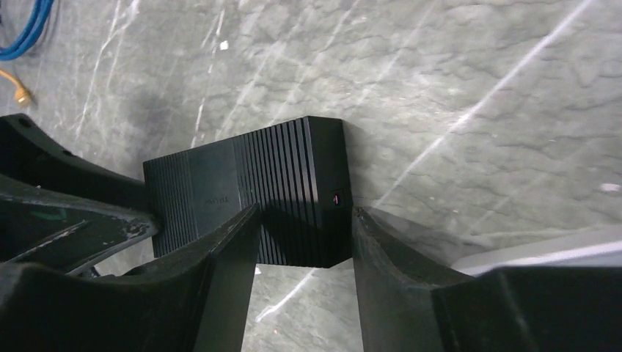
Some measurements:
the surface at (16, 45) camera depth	38 cm
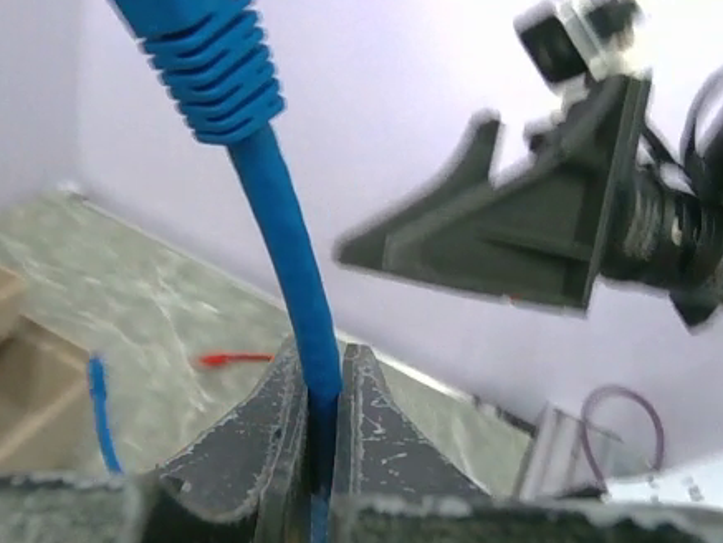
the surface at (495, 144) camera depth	40 cm
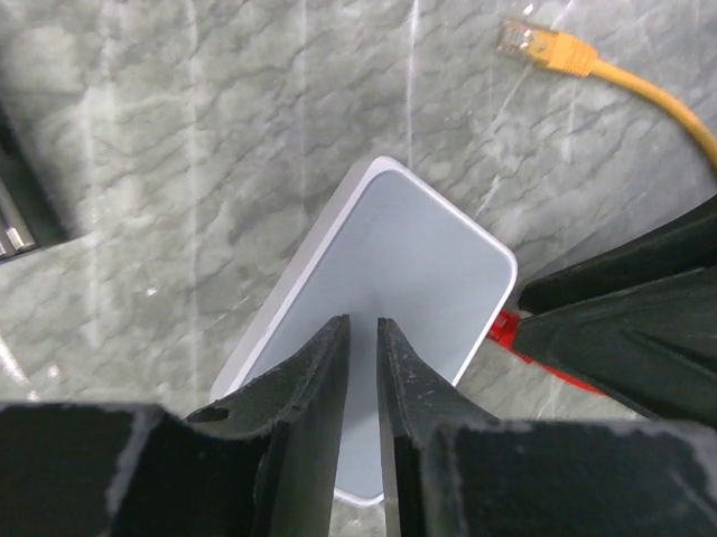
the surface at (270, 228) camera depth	16 cm
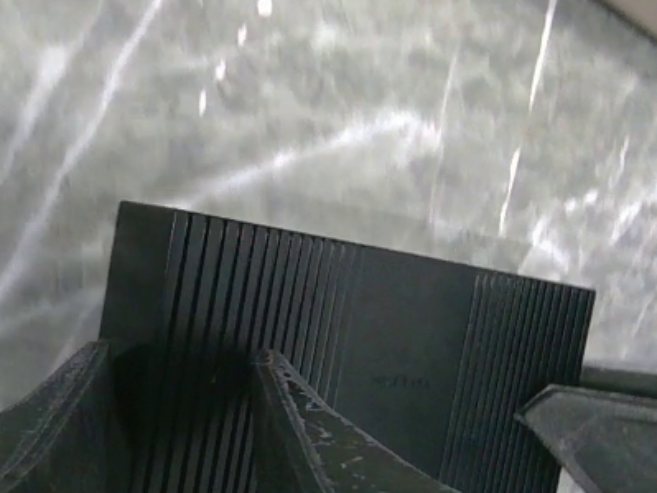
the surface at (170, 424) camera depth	14 cm
